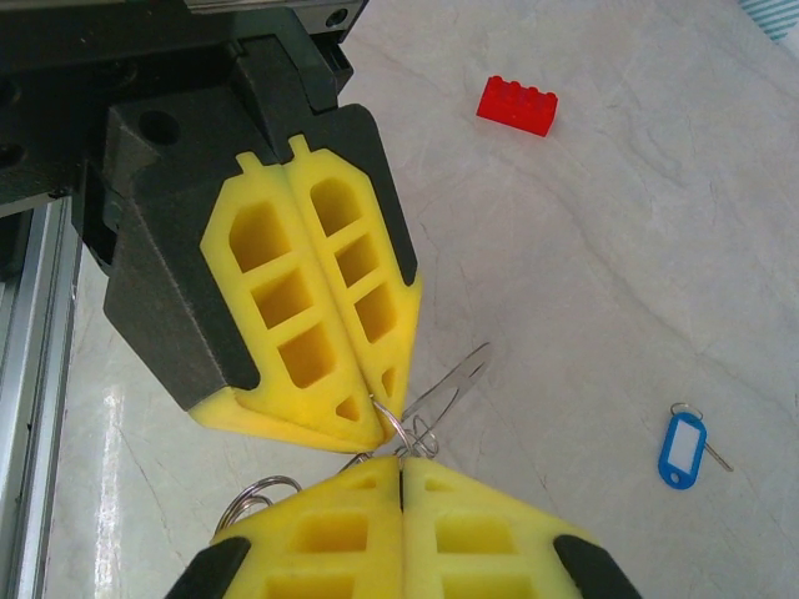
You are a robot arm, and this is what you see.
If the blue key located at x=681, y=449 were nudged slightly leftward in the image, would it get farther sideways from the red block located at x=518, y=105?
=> No.
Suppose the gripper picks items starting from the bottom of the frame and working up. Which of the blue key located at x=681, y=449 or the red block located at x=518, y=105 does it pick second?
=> The red block.
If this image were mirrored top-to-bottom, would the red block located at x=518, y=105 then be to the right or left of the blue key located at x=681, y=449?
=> Left.
